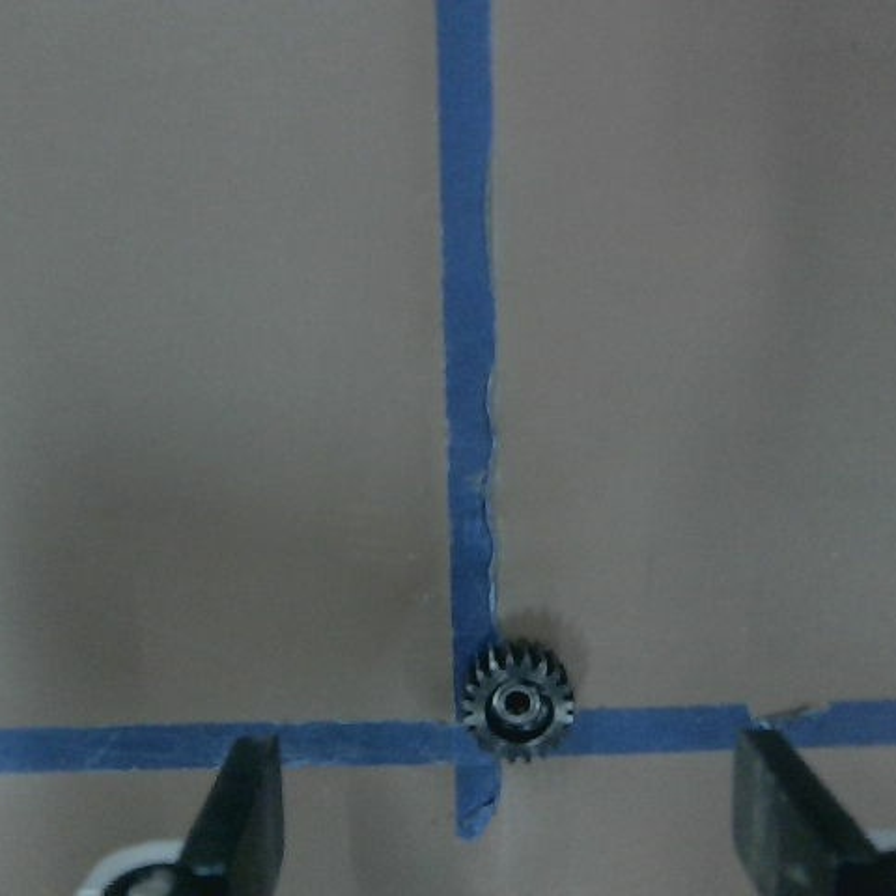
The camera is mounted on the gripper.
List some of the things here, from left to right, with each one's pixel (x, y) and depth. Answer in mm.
1. blue tape: [463, 36]; 158 mm
2. black metal gear: [519, 700]; 171 mm

